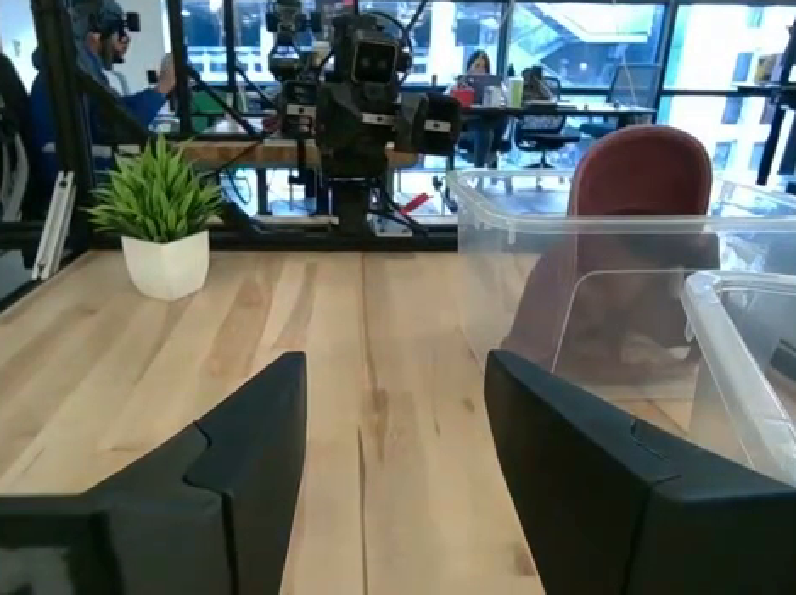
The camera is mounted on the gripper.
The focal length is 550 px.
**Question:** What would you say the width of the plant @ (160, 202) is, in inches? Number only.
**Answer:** 4.0

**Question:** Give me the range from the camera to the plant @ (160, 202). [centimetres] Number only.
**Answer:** 55.1

